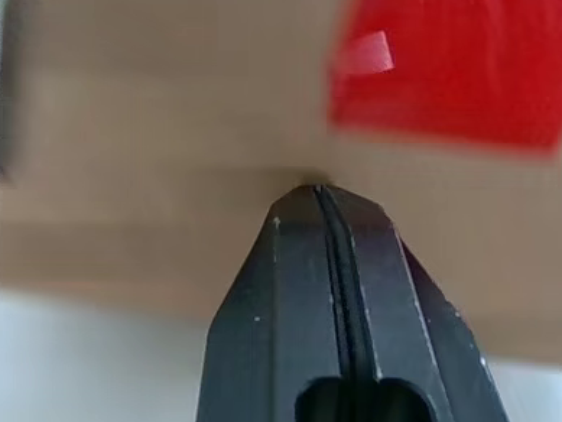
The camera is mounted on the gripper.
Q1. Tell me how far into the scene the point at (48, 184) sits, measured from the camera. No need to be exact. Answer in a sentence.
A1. Its depth is about 9 centimetres.

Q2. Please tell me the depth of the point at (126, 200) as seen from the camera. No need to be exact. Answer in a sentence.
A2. That's 9 centimetres.

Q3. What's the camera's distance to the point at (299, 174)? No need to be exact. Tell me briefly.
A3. Approximately 9 centimetres.

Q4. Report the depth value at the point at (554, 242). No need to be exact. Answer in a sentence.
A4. It's about 11 centimetres away.

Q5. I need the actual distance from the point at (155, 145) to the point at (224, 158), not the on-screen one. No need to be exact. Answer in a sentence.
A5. It comes to 1 centimetre.

